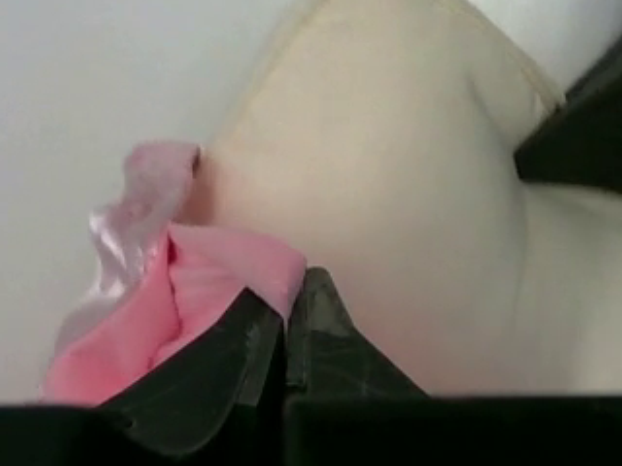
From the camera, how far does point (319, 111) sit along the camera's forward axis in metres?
0.292

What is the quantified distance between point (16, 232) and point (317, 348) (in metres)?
0.339

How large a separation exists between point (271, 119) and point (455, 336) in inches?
4.32

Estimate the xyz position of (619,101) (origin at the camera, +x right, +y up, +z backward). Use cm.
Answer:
(9.2, 3.9, -22.4)

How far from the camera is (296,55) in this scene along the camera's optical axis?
30.1 centimetres

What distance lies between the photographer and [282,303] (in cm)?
11.9

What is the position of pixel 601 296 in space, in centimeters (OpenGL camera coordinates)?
(11.3, -2.4, -29.4)

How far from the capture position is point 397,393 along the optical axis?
8.4cm

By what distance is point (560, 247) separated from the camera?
0.963 ft

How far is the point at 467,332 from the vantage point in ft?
0.948

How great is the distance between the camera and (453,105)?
0.940 ft

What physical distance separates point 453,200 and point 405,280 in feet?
0.114

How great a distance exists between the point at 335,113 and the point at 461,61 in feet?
0.176

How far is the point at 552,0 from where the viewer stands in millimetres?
317

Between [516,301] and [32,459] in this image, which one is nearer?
[32,459]

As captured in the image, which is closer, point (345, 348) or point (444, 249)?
point (345, 348)

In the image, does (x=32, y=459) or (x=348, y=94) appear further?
(x=348, y=94)

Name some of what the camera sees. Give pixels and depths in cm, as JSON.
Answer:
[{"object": "pillow", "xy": [416, 187], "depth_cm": 28.1}]
